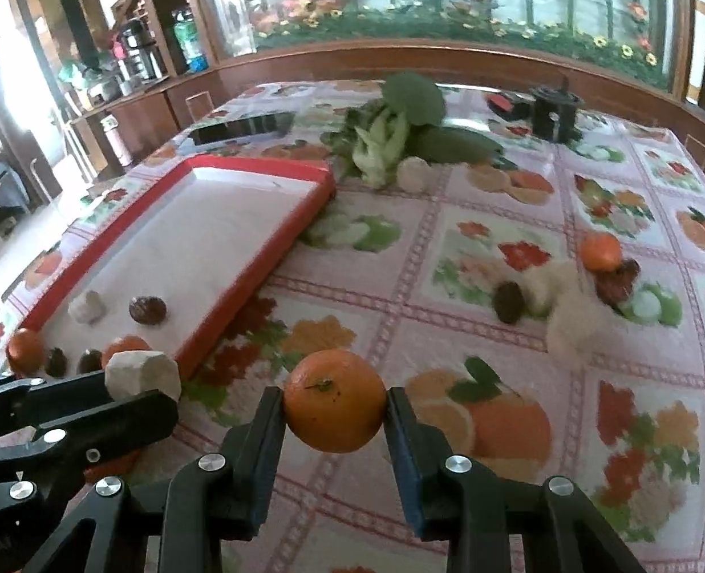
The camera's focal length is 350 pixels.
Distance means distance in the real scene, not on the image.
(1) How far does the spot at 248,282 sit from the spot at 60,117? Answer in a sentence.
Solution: The 3D distance between the spot at 60,117 and the spot at 248,282 comes to 224.1 cm.
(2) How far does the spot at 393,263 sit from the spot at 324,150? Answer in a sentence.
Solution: The 3D distance between the spot at 324,150 and the spot at 393,263 comes to 20.6 cm.
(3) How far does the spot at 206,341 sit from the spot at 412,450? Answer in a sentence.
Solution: The 3D distance between the spot at 412,450 and the spot at 206,341 comes to 15.5 cm.
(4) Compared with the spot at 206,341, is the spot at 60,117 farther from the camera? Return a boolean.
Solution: True
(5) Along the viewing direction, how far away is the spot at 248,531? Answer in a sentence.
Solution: From the lens, the spot at 248,531 is about 6.1 cm away.
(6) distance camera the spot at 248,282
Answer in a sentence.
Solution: By my estimate, the spot at 248,282 is 22.3 cm from the camera.
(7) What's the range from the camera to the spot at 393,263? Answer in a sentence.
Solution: Looking through the camera, the spot at 393,263 is about 24.6 cm away.
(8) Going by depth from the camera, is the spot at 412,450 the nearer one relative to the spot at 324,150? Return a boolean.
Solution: True
